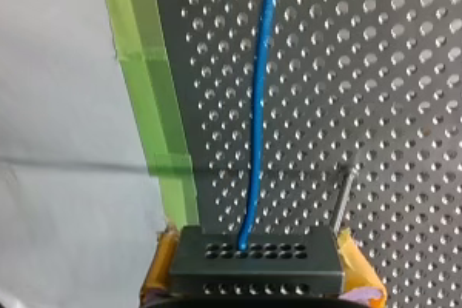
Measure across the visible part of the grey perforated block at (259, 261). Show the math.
Real size ≈ 4.1 cm
Edge pixels: (173, 261), (339, 261)
Size in the image = 339 − 173 = 166 px
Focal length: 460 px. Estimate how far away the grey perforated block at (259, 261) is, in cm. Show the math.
Depth = focal length × real size / size in the image = 460 × 4.1 / 166 = 11.4 cm
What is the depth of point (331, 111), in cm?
38.9
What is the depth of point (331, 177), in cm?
41.6
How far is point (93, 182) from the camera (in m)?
0.51
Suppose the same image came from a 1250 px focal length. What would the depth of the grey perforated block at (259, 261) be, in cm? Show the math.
Depth = focal length × real size / size in the image = 1250 × 4.1 / 166 = 30.9 cm
